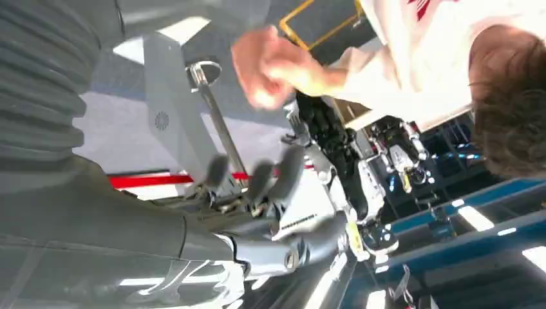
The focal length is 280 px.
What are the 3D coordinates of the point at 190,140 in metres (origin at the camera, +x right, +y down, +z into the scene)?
(-0.400, -0.077, 1.351)

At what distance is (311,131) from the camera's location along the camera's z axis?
78.30 inches

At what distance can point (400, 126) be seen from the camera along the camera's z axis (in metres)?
4.244

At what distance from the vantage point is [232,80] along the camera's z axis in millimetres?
2476

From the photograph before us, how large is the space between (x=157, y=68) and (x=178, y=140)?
40.6 centimetres

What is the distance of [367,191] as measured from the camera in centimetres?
190.1

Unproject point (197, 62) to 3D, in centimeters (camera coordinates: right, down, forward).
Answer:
(-53.0, -65.4, 193.6)

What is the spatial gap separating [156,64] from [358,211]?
4.875 feet

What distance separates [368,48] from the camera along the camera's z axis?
277.9 centimetres

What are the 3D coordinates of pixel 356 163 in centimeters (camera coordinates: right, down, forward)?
(58.5, 4.7, 196.8)

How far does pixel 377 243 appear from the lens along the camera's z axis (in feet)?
6.383

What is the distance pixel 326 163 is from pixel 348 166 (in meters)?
0.229

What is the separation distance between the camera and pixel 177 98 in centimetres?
140.9

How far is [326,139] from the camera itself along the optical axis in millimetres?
1958

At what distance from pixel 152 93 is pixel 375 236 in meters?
1.695

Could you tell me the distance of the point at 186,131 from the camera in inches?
53.18
